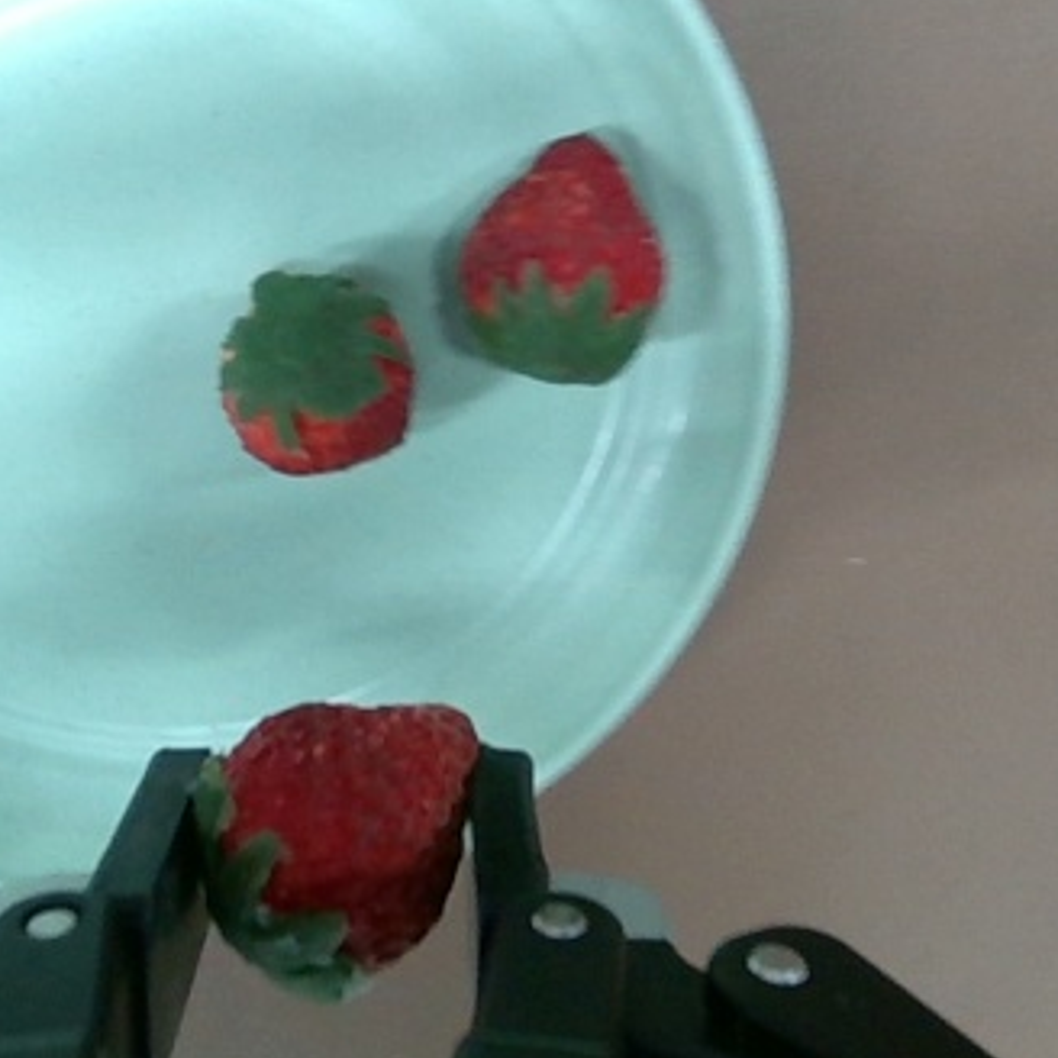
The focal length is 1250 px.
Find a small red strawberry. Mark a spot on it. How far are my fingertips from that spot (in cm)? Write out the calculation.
Where the fingertips would meet: pixel (334, 822), depth ≈ 16.4 cm
Small red strawberry: pixel (333, 811), depth ≈ 13.7 cm
Ahead = object depth − fingertip depth = 13.7 − 16.4 = -2.7 cm
Right of the fingertips ≈ 0.2 cm
Down from the fingertips ≈ -1.1 cm
Distance = √(ahead² + right² + down²) = √((-2.7)² + 0.2² + (-1.1)²) = 2.9 cm
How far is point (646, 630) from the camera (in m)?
0.22
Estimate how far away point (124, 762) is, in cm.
22.9
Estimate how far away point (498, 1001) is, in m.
0.10
